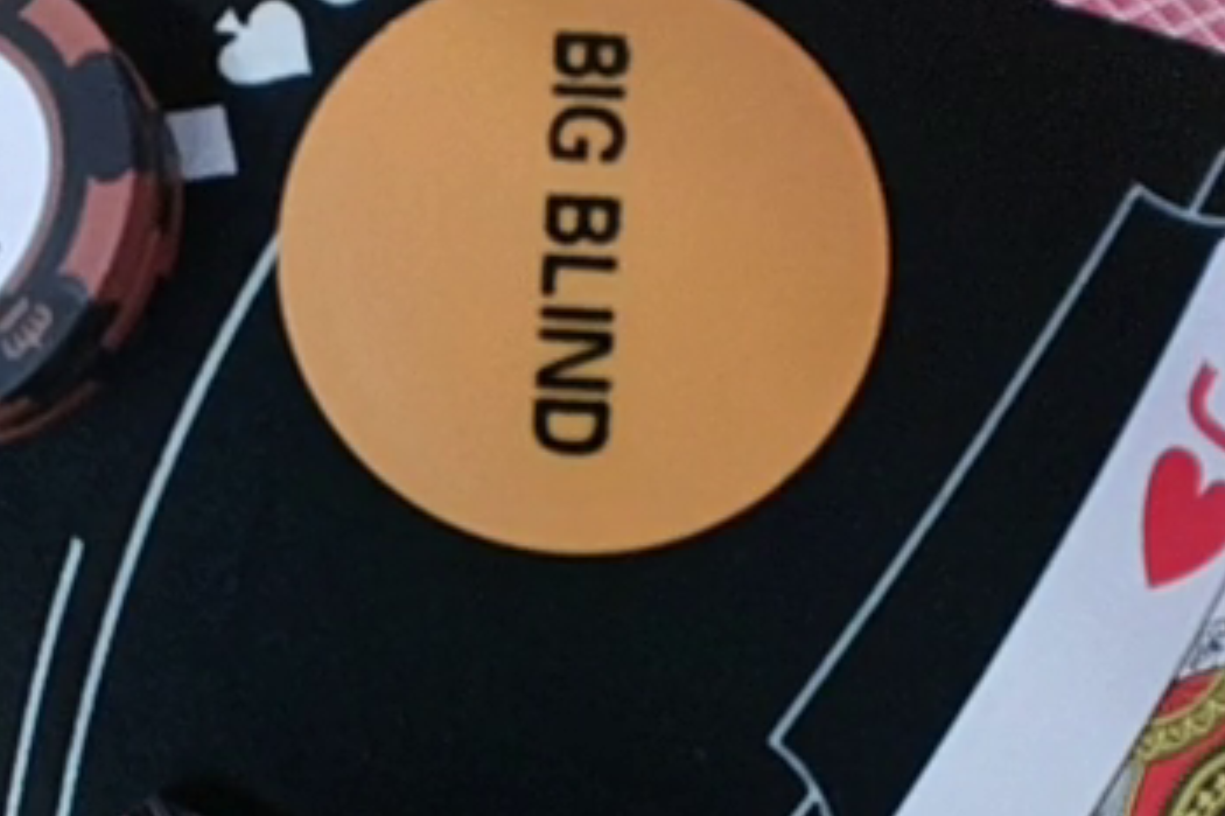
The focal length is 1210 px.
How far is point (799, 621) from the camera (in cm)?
9.6
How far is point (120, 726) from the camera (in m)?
0.099
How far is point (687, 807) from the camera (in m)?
0.096
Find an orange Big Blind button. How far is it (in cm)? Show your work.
Location: (586, 204)
Endpoints: (281, 257), (887, 257)
Apparent size = 887 - 281 = 606 px
Physical size ~ 4.8 cm
Distance = focal length * physical size / apparent size = 1210 * 4.8 / 606 = 9.6 cm
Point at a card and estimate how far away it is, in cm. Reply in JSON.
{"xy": [1202, 751], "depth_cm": 9.4}
